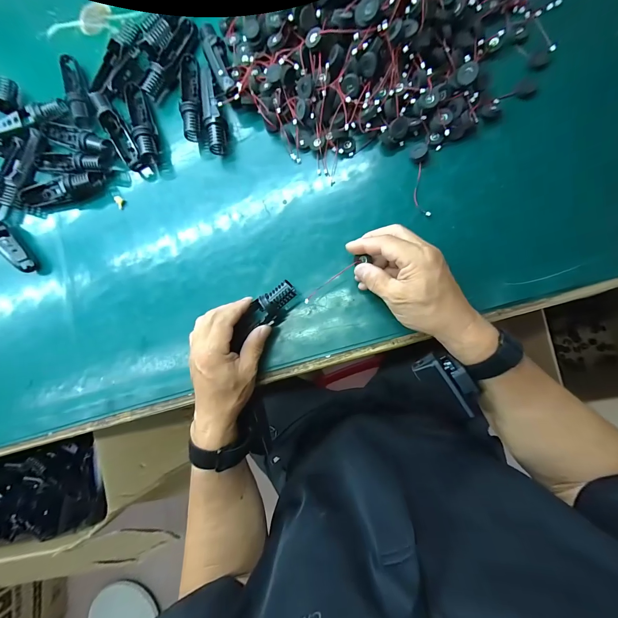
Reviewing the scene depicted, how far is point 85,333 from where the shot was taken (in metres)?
0.41

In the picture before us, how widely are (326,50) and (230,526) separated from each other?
22.30 inches

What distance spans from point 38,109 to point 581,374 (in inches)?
61.25

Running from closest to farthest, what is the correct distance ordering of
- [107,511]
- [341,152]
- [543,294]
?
[543,294]
[341,152]
[107,511]

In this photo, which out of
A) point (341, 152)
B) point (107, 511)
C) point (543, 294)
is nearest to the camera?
point (543, 294)

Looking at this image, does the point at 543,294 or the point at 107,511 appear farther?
the point at 107,511

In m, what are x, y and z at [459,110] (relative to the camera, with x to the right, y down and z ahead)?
(0.177, -0.233, 0.338)

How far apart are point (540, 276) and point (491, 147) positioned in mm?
166

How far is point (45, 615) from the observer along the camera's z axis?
3.555 feet

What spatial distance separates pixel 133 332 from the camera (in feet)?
1.29

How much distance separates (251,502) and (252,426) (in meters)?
0.09

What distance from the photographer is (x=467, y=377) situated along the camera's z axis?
283 millimetres

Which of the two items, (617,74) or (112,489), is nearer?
(617,74)

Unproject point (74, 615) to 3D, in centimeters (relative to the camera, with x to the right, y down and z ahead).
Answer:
(-95.1, 123.9, 116.4)

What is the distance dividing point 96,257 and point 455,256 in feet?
1.58

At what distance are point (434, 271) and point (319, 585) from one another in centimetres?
27.0

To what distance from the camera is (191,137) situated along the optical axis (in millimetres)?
395

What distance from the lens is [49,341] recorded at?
0.41 m

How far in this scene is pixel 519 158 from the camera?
1.143 ft

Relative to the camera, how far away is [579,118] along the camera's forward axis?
0.34m

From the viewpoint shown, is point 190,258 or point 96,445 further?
point 96,445

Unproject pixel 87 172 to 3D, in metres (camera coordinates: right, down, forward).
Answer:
(-0.314, -0.194, 0.408)

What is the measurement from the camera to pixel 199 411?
0.32 m
